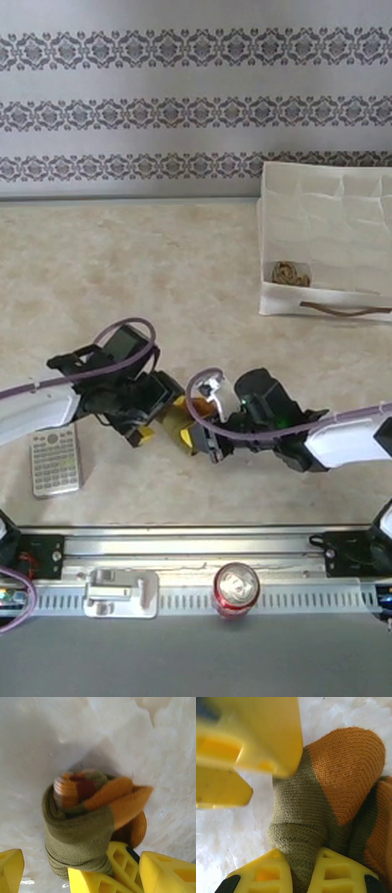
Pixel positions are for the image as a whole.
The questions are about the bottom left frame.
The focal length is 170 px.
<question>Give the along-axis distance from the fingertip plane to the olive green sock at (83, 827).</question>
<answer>Roughly 8 mm.</answer>
